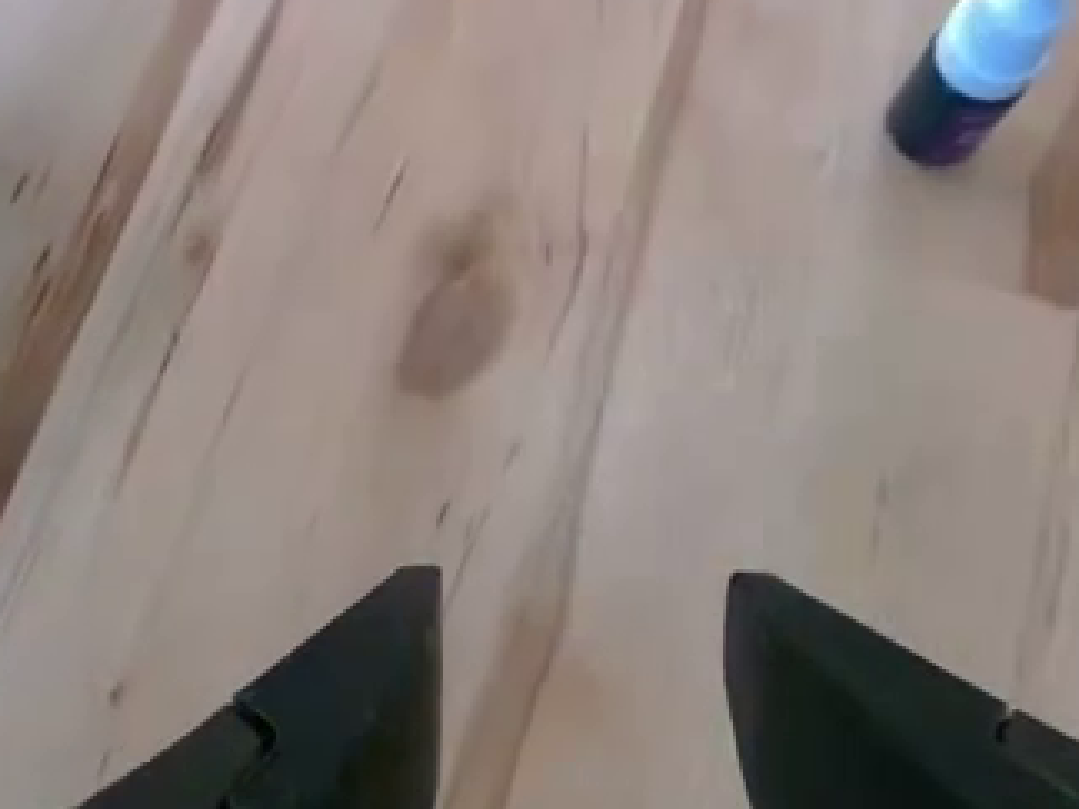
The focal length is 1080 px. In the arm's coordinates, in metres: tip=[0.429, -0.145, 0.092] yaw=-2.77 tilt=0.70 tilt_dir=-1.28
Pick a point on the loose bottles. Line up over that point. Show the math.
Loose bottles: pixel (970, 74)
Where the gripper would land: (535, 707)
Offset right in the image ≈ 0.072 m
Offset up in the image ≈ 0.102 m
Image right, in the arm's axes = (cos(yaw), sin(yaw)) = (cos(-2.77), sin(-2.77)) = (-0.932, -0.363)
Image up, in the arm's axes = (-sin(yaw), cos(yaw)) = (0.363, -0.932)
Move = offset right × image right + offset up × image up = 0.072 × (-0.932, -0.363) + 0.102 × (0.363, -0.932) = (-0.030, -0.121) m
New position = tip + move = (0.429, -0.145) + (-0.030, -0.121) = (0.399, -0.266) m
Length of the move = √((-0.030)² + (-0.121)²) = 0.125 m
Already lined up (within 0.02 m)? 0.125 ≥ 0.02, so no
